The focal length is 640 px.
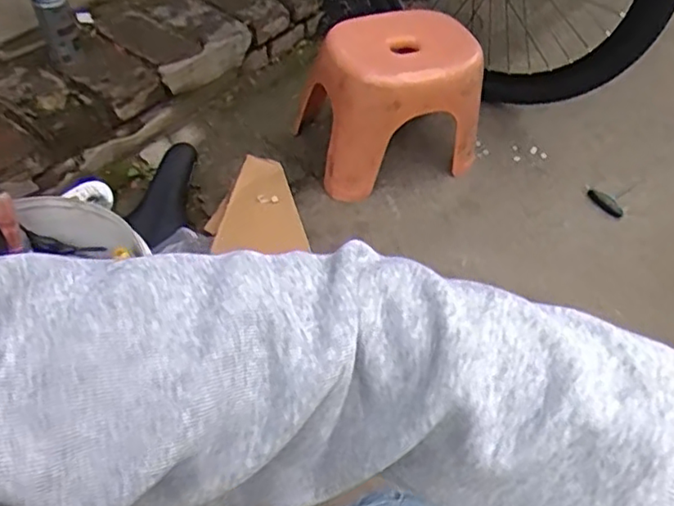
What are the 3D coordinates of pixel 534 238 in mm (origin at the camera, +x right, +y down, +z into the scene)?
(379, -28, 1222)

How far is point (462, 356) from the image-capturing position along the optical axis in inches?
9.62

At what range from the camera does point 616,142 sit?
1.427 m

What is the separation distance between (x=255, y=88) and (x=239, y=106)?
0.055 meters

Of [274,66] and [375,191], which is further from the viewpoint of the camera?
[274,66]

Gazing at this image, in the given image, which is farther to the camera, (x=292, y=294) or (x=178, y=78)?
(x=178, y=78)

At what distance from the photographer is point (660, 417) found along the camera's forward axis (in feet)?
0.759

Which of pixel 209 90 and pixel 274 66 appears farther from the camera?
pixel 274 66

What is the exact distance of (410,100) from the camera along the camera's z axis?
108.1 cm

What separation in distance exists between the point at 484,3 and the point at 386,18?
27.6 centimetres

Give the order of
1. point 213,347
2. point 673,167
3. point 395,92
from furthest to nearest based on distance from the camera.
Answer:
point 673,167 → point 395,92 → point 213,347

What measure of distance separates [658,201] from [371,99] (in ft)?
2.245

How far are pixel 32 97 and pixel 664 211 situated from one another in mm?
1252

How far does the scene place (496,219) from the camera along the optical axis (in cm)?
123.4

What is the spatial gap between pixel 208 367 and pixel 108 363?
0.108 feet

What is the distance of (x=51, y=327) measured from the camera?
0.214m

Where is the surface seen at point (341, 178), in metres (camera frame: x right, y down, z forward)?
(0.008, -0.140, 1.197)

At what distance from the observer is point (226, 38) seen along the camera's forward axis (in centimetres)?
130.1

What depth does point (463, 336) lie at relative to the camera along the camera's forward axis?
0.816 feet

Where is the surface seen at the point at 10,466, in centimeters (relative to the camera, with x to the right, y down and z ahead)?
(-9.5, 6.2, 18.6)

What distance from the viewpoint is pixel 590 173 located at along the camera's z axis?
4.393 feet

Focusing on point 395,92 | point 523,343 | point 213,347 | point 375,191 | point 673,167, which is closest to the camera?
point 213,347

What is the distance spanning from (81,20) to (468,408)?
1.270 metres
